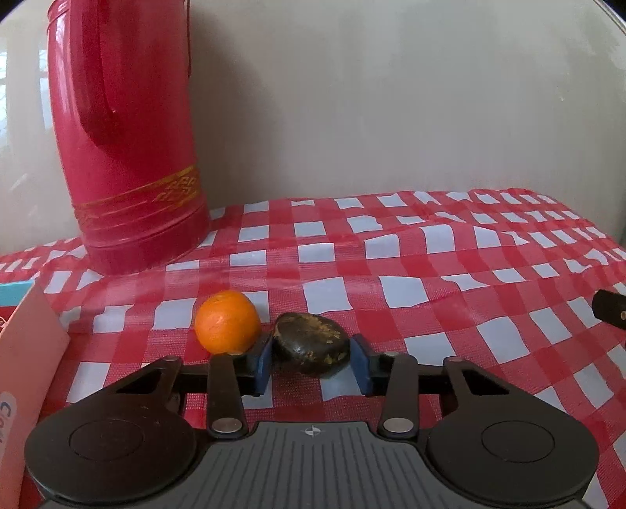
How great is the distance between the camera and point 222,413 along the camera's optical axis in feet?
0.21

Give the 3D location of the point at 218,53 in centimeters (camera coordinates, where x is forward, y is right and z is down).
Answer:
(27.0, -11.4, -26.5)

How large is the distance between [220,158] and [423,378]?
0.35m

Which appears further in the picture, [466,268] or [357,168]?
[357,168]

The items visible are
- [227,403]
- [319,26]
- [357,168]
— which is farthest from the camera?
[357,168]

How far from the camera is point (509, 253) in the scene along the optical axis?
9.77 inches

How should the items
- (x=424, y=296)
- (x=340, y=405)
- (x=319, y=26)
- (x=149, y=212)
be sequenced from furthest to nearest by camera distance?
1. (x=319, y=26)
2. (x=149, y=212)
3. (x=424, y=296)
4. (x=340, y=405)

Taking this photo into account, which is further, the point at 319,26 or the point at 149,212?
the point at 319,26

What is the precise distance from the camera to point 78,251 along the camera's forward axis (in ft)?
0.92

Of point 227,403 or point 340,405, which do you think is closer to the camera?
point 227,403

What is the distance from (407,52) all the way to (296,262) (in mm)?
322

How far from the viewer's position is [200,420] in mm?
131

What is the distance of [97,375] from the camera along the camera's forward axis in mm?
148

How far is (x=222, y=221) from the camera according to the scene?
0.32 metres

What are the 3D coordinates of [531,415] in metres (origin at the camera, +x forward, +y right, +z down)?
(0.053, 0.057, 0.037)

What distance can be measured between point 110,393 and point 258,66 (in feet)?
1.19

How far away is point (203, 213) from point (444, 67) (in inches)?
14.85

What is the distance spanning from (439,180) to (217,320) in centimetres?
38.9

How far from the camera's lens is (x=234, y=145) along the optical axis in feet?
1.12

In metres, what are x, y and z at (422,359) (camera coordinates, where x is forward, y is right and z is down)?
(0.162, 0.066, 0.053)

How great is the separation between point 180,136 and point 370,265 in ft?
0.68

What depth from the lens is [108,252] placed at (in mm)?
224

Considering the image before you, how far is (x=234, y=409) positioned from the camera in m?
0.07
